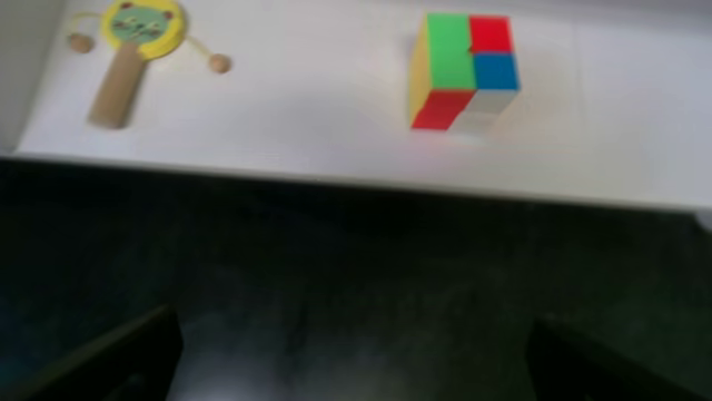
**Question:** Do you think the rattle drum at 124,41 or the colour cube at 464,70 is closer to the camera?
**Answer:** The colour cube

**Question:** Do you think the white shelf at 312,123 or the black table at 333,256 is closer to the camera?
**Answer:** The white shelf

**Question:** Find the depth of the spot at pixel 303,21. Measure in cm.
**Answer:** 26 cm

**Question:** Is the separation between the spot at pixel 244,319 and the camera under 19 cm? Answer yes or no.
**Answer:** No

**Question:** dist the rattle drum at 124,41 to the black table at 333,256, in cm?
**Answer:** 21 cm

